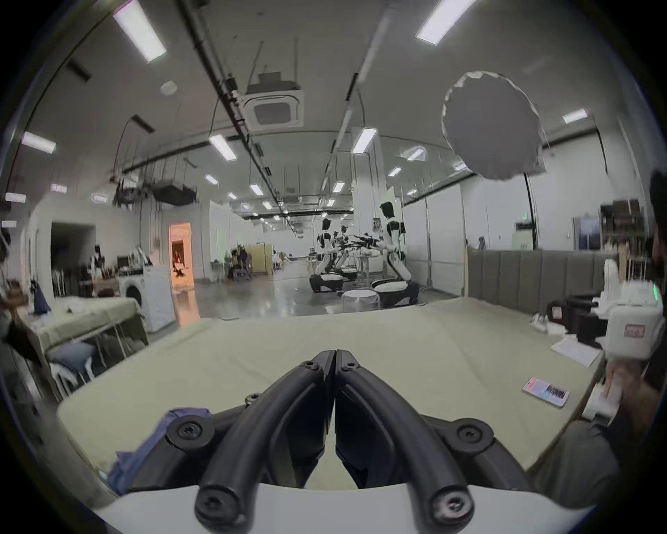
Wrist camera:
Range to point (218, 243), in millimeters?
6808
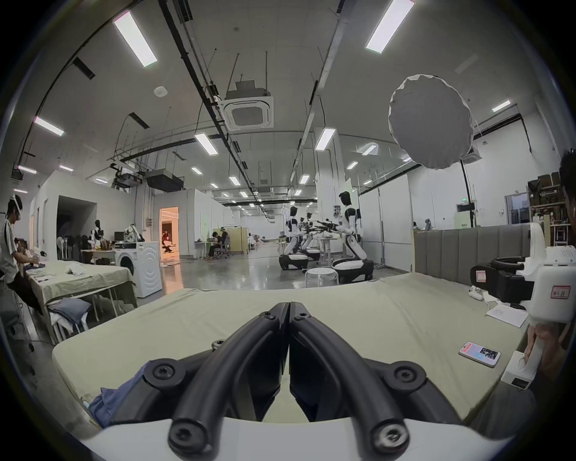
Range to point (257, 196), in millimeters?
8690
